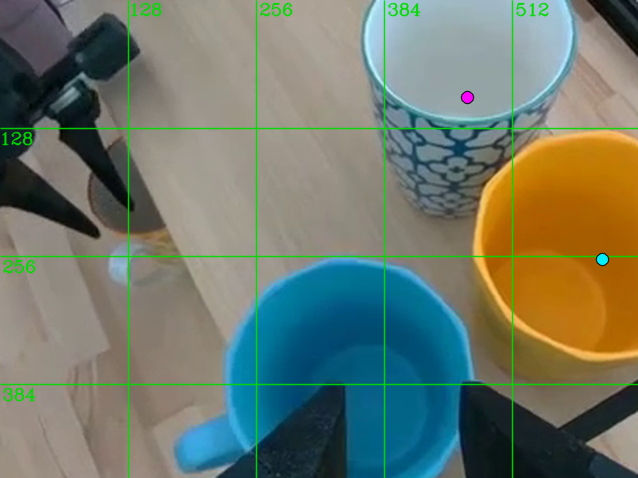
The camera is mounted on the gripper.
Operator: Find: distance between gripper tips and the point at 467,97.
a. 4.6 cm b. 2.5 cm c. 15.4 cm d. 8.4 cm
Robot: c. 15.4 cm
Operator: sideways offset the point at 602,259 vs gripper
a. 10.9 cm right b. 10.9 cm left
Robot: a. 10.9 cm right
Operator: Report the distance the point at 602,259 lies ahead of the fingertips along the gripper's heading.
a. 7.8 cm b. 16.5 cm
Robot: b. 16.5 cm
